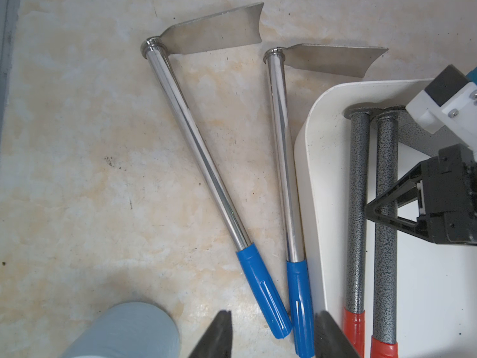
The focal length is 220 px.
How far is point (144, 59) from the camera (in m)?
0.259
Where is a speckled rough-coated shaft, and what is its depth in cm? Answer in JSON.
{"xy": [361, 116], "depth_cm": 24.0}
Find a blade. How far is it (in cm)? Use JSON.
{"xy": [231, 28], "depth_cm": 24.5}
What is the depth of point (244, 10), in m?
0.226
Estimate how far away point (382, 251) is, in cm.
22.5
